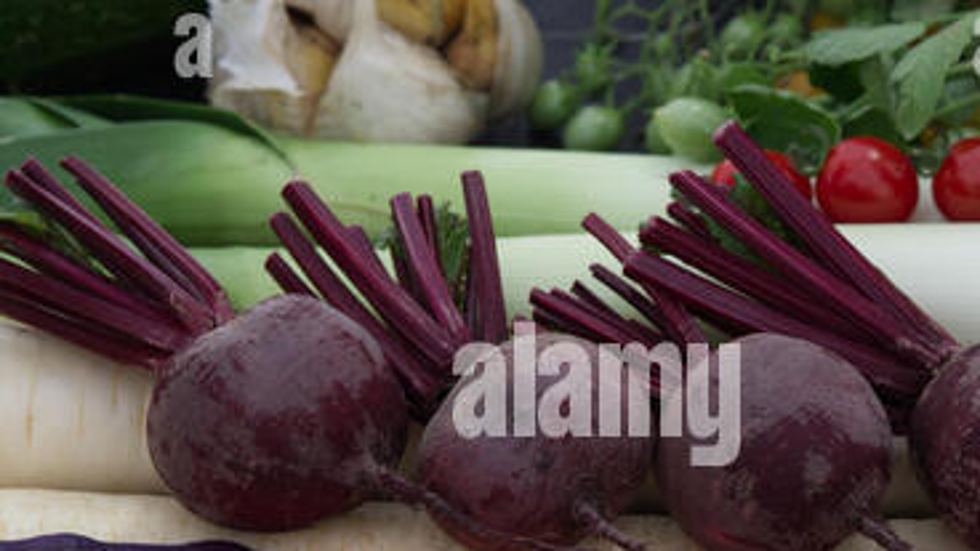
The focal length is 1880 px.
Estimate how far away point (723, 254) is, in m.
0.581
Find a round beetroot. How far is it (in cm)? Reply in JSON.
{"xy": [278, 419], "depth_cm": 51.7}
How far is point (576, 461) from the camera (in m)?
0.517
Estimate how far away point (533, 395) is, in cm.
51.7
